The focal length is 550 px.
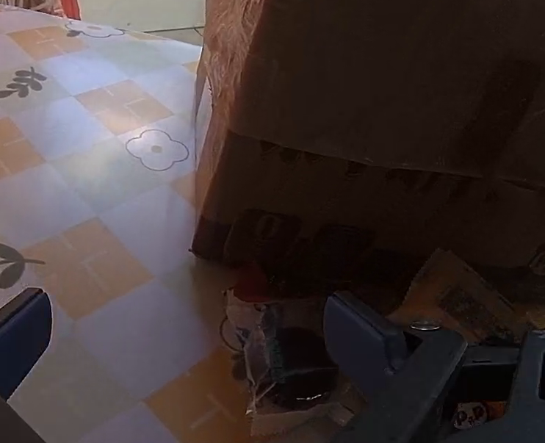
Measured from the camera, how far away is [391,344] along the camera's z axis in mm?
112

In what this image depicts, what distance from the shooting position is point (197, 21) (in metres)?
1.442

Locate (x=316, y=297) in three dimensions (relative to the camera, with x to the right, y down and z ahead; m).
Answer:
(0.026, 0.043, 0.311)

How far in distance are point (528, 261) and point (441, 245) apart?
0.073 metres

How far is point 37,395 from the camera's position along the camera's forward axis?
23.3 centimetres

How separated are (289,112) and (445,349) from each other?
0.159m

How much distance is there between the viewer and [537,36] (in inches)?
8.28

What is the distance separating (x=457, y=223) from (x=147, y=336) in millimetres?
180

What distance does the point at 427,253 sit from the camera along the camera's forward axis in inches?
12.52

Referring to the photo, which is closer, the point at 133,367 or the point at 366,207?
the point at 133,367

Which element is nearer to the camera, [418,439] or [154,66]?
[418,439]

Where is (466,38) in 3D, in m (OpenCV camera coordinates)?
(0.084, -0.074, 0.212)

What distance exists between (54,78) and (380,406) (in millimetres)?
386

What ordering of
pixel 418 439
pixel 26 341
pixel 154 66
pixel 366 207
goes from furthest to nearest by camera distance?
pixel 154 66
pixel 366 207
pixel 26 341
pixel 418 439

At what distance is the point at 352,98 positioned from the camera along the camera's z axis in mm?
233

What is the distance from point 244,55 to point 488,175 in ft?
0.457

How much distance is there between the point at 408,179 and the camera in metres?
0.272

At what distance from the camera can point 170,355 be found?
0.272 metres

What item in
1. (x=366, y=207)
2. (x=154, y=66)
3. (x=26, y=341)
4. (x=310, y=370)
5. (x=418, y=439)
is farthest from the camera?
(x=154, y=66)

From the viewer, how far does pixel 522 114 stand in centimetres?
24.3

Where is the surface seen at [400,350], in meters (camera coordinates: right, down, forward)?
(0.027, 0.027, 0.111)

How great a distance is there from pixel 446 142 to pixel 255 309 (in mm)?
127

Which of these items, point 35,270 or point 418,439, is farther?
point 35,270
